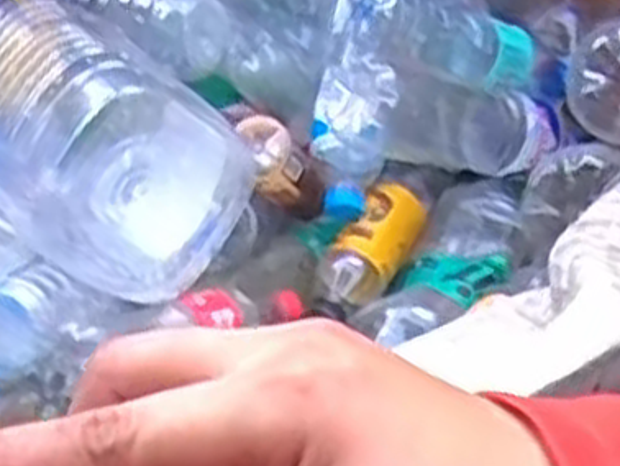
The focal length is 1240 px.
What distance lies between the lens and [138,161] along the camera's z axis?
778 mm

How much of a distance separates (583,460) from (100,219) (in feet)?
1.89

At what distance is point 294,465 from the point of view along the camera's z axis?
0.24 metres

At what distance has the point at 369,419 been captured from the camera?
0.787 feet

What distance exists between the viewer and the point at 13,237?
82.4cm

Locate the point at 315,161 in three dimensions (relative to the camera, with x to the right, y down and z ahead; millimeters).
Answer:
(5, -58, 1016)

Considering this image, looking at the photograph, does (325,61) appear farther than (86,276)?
Yes

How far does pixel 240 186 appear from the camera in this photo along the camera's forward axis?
841 mm

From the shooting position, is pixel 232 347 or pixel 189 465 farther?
pixel 232 347

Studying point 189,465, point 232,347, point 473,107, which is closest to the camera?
point 189,465

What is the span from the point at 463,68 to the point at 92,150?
0.37 metres

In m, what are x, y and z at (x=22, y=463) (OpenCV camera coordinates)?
(-0.053, 0.043, 0.232)

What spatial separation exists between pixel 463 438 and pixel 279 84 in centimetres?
80.7

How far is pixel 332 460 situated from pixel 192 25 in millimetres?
766

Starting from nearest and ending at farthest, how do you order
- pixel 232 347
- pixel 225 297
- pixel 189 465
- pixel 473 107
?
pixel 189 465, pixel 232 347, pixel 225 297, pixel 473 107

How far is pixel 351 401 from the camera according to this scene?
24.0 cm

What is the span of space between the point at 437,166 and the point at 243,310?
0.751 ft

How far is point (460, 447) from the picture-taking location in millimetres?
246

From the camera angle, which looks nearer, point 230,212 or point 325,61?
point 230,212

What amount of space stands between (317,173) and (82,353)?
27.5 cm

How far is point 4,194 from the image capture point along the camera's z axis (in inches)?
31.51

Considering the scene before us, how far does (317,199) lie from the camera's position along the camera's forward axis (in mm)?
1027

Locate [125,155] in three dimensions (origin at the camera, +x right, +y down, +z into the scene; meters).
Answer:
(-0.114, -0.048, 0.775)
